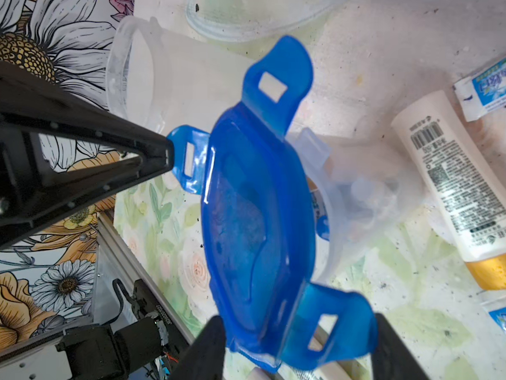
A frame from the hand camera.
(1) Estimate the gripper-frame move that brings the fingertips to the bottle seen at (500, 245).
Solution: right 12.1 centimetres, down 2.9 centimetres, forward 7.0 centimetres
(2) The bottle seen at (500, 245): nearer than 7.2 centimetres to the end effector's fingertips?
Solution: no
